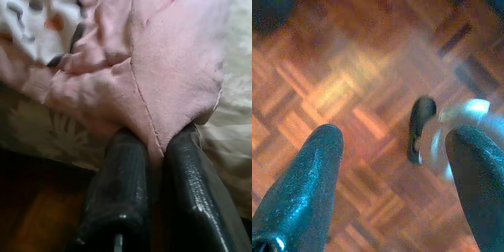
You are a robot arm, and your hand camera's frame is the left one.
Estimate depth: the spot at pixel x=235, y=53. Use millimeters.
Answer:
312
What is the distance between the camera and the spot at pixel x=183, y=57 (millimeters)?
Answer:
94
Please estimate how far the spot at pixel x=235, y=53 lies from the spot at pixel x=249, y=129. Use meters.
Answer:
0.109
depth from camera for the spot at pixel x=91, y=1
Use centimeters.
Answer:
22.7
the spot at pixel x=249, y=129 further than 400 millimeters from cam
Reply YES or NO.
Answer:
NO
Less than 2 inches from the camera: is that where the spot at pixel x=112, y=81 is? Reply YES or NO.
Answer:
NO
